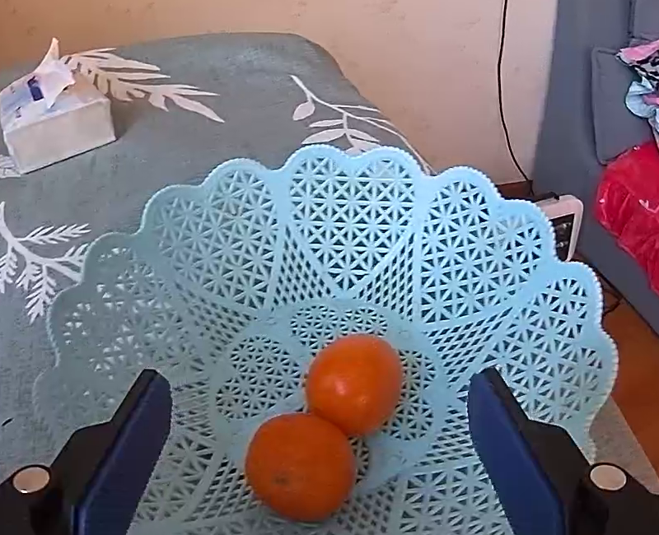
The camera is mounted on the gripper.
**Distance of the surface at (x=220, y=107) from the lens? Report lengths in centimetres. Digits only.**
44.9

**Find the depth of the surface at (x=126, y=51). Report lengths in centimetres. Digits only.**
52.6

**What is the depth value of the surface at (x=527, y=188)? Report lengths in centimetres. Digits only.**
164.0

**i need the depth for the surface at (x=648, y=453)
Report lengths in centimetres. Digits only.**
93.6

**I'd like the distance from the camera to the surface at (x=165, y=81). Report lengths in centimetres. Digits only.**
50.1

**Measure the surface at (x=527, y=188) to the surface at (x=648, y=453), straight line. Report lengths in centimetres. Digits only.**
99.1

